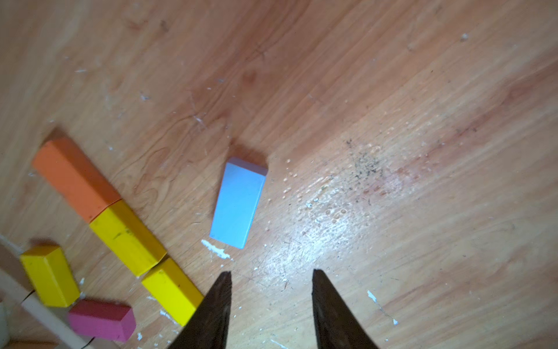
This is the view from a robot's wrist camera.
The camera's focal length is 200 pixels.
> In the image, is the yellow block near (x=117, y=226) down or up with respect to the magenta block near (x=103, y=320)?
up
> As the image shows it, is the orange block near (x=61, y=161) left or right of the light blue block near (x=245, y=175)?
left
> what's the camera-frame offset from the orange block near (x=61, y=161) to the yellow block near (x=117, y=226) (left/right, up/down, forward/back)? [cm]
right 3.6, down 4.9, forward 1.0
